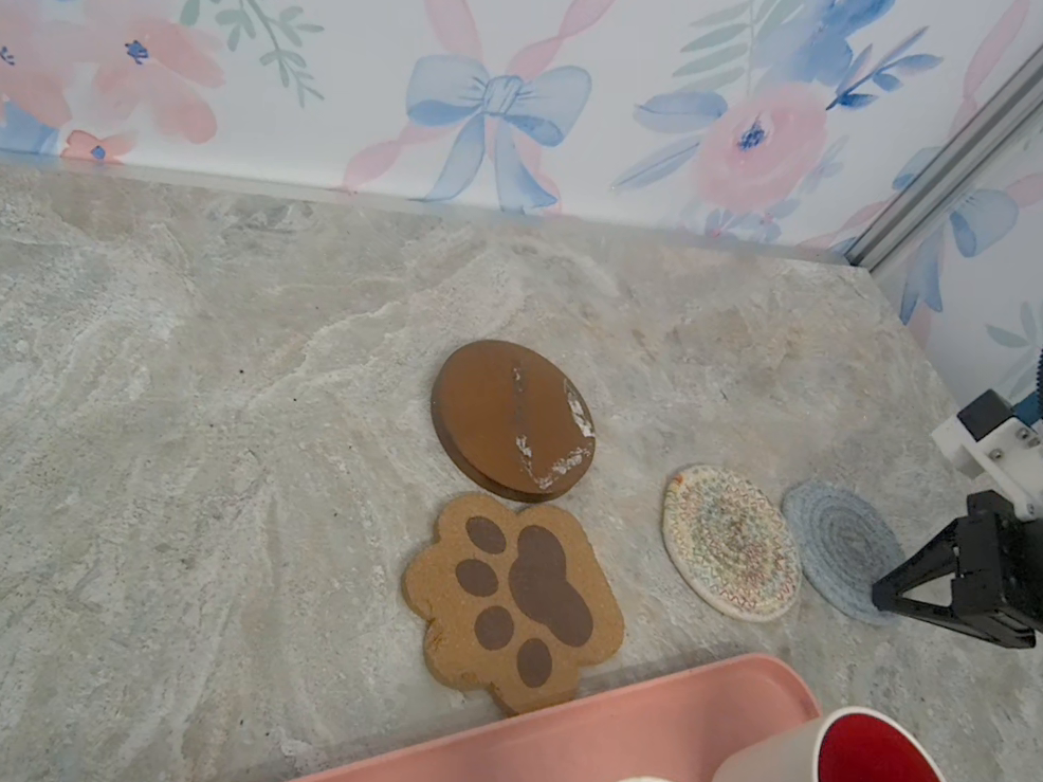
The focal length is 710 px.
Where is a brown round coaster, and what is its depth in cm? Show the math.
Position in the image: (512, 420)
Edges: (448, 357), (574, 484)
Size in the image = √((574 - 448)² + (484 - 357)²) = 179 px
Physical size ≈ 10.5 cm
Distance from the camera = focal length · physical size / size in the image = 710 · 10.5 / 179 = 41.6 cm
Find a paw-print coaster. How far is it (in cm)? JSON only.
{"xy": [512, 597], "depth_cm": 37.2}
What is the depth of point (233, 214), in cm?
44.5
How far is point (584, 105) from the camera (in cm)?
53.6
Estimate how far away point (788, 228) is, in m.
0.73
